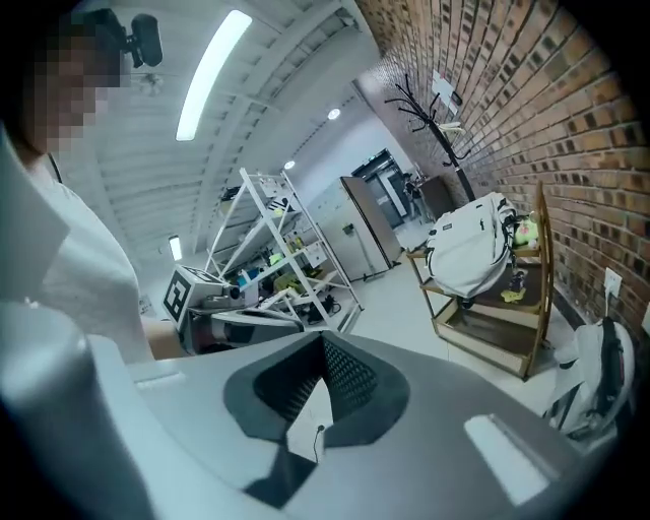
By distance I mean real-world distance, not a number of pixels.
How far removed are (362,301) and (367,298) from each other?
8.5 centimetres

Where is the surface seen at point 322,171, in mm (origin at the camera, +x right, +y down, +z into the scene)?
(-67, -3093, 5029)

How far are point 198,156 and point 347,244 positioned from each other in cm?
279.1

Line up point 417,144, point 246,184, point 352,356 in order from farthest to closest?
point 417,144 → point 246,184 → point 352,356

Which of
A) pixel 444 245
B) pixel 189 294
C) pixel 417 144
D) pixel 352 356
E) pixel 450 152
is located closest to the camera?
pixel 352 356

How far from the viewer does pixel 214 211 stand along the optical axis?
304.8 centimetres

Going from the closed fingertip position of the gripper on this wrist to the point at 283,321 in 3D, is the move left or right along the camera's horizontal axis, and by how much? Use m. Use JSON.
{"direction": "left", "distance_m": 0.039}

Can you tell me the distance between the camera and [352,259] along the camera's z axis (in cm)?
288.6

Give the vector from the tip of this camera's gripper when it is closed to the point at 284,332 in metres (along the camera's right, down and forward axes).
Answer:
(-0.037, 0.030, 0.051)

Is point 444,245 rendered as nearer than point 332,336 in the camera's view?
No

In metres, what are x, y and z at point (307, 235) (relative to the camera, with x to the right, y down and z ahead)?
(-0.372, -0.494, 3.281)

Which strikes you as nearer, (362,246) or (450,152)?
(450,152)

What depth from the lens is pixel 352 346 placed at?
80mm

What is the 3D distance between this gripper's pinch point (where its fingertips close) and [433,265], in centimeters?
62.4

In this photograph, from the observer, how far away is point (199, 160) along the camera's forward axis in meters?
1.621

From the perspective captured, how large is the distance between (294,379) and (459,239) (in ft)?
2.205

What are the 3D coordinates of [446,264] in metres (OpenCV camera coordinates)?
(0.451, 0.025, 0.479)

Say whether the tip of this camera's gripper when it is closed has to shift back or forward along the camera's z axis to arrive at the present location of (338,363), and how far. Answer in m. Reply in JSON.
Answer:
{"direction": "back", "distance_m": 0.026}

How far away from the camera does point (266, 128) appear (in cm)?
182.8

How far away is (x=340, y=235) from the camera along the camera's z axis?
283.1cm

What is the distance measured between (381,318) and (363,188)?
2.454m

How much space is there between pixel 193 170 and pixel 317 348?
2.869m

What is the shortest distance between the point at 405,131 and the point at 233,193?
366.5cm

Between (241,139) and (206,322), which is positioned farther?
(241,139)

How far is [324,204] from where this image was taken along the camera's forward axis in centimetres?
277.3

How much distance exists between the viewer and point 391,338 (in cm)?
115.9

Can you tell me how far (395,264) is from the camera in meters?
2.603
